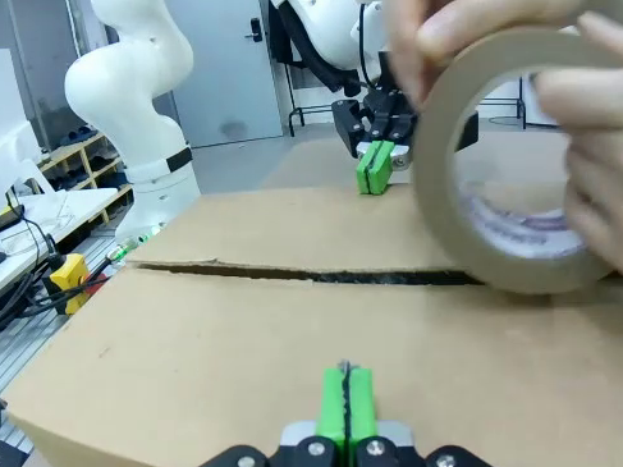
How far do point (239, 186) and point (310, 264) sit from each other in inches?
117.81

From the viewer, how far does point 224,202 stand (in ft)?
1.178

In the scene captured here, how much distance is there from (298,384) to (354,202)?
0.169 meters

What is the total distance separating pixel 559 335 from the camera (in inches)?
6.72

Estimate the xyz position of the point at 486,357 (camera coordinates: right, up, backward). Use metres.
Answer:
(0.070, -0.049, -0.168)

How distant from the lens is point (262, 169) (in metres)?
3.415

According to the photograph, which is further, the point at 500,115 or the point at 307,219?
the point at 500,115

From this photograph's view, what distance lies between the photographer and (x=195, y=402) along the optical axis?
17.2 cm

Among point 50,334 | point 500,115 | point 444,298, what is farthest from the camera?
point 500,115

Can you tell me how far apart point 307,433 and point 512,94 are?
3997 millimetres

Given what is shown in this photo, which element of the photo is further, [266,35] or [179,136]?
[266,35]

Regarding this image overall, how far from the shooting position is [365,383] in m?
0.133

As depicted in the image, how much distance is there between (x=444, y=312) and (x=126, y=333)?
16.0 cm

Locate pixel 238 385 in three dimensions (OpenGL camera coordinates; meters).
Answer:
(-0.030, -0.062, -0.177)

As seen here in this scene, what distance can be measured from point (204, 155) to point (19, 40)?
1963 millimetres

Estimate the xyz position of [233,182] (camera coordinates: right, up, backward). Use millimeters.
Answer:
(-565, 374, -3268)

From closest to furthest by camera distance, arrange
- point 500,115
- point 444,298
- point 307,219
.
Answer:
point 444,298 < point 307,219 < point 500,115

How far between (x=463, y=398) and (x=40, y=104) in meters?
3.381

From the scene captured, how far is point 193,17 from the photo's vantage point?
3.676 m

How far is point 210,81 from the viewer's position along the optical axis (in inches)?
155.69

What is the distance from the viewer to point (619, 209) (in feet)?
0.455

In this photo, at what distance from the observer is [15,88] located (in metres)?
1.126
